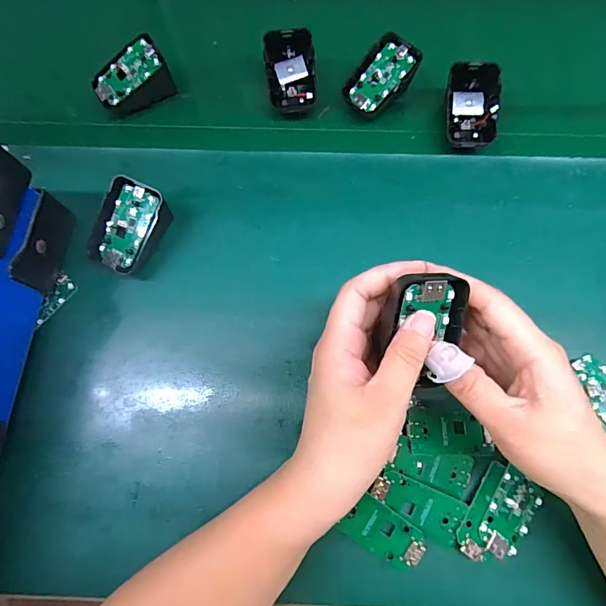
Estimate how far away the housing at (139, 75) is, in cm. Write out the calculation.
Edges: (96, 97), (162, 55)
Physical span ≈ 7.1 cm
Span in pixels = √((162 − 96)² + (97 − 55)²) = 78 px
Focal length ≈ 390 px
Distance = focal length × physical span / span in pixels = 390 × 7.1 / 78 = 35.5 cm
